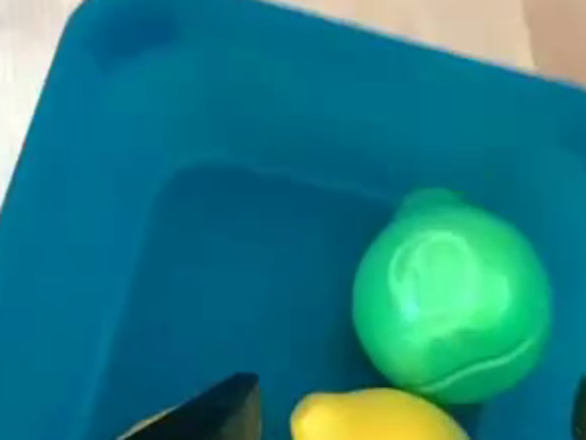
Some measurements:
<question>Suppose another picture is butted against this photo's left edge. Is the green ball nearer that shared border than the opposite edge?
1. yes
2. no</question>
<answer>2</answer>
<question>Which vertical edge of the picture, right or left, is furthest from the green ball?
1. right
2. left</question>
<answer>2</answer>
